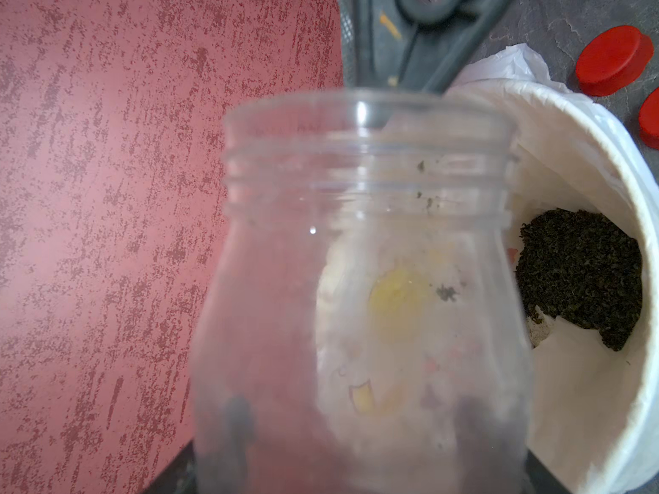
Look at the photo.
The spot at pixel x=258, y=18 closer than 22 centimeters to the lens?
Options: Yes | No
No
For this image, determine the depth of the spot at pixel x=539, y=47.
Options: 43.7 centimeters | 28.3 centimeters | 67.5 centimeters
43.7 centimeters
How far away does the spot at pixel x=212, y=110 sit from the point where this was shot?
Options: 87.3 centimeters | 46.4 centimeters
46.4 centimeters
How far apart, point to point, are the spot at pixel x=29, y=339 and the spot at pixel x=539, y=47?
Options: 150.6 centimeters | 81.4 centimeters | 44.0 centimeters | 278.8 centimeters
81.4 centimeters
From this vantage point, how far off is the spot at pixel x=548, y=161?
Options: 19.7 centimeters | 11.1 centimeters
19.7 centimeters
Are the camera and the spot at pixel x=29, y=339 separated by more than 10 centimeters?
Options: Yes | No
Yes
